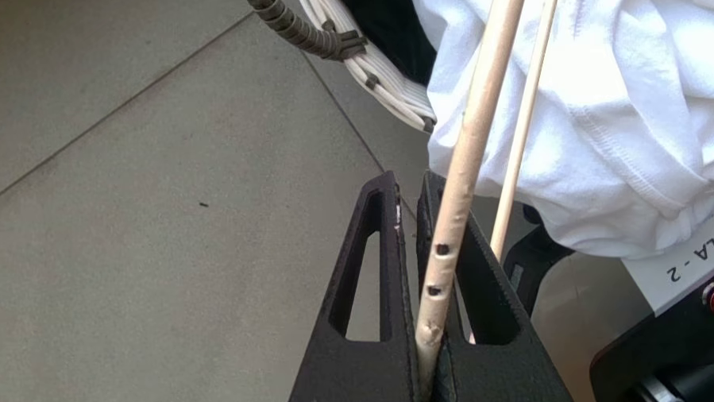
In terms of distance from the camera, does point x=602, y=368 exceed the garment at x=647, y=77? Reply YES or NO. YES
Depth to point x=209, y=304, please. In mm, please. Somewhere near 705 millimetres.
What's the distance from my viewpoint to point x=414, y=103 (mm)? About 328 millimetres from the camera.
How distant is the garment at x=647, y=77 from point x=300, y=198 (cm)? It's about 47.3 centimetres.
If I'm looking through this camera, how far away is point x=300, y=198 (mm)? 683 millimetres from the camera.
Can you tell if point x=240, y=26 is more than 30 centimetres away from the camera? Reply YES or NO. YES
